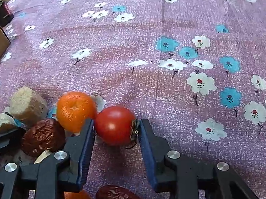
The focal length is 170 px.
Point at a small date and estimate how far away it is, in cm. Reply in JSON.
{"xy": [119, 197], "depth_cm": 8.9}
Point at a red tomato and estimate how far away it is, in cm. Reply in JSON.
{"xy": [114, 124], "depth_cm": 10.9}
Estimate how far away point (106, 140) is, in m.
0.111
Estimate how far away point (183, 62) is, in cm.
15.9
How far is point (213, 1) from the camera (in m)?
0.214
